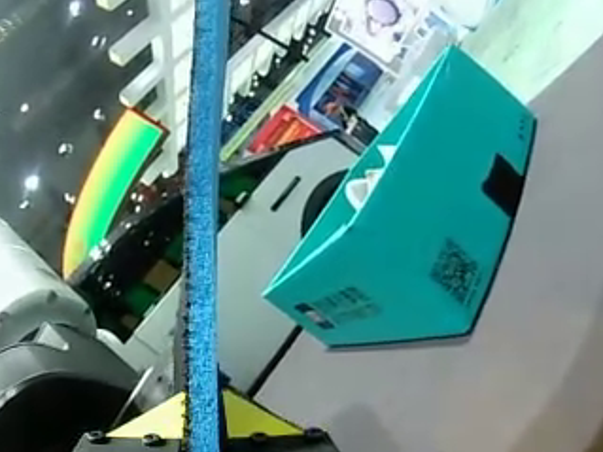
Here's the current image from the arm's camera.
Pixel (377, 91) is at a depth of 727.9 centimetres.
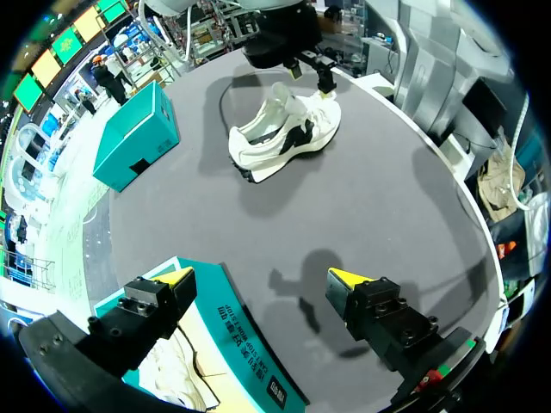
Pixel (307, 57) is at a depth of 18.9 centimetres.
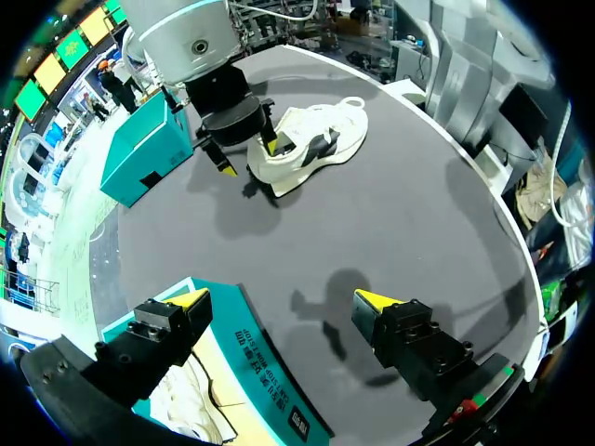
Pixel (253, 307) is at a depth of 32.0 centimetres.
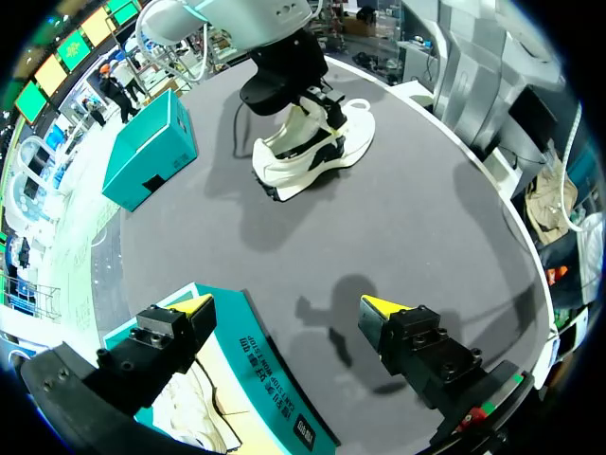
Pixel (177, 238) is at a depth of 40.8 centimetres.
